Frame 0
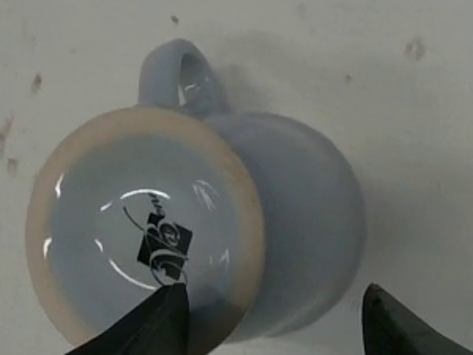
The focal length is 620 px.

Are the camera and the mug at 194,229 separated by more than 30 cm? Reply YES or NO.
NO
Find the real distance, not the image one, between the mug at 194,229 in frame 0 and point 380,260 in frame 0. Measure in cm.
10.1 cm
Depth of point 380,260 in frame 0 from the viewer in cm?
22.6 cm
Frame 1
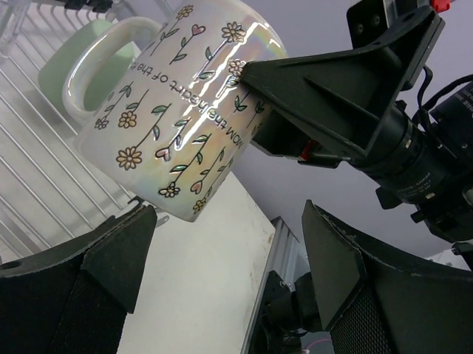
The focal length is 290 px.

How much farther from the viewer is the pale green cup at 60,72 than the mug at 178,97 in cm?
17.9 cm
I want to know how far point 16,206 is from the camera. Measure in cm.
30.6 cm
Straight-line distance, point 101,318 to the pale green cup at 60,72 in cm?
32.6 cm
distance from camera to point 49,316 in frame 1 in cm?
7.4 cm
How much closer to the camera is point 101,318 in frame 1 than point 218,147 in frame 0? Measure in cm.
4.3 cm
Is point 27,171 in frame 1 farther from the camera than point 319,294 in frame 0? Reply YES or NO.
YES
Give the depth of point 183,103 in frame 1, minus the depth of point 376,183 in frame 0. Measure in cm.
-7.8 cm
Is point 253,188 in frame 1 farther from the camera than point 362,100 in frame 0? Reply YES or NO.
YES
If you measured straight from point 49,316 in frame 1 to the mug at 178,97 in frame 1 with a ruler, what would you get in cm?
11.1 cm
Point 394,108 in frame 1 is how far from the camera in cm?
22.3 cm
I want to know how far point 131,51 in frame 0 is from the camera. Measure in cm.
26.6 cm
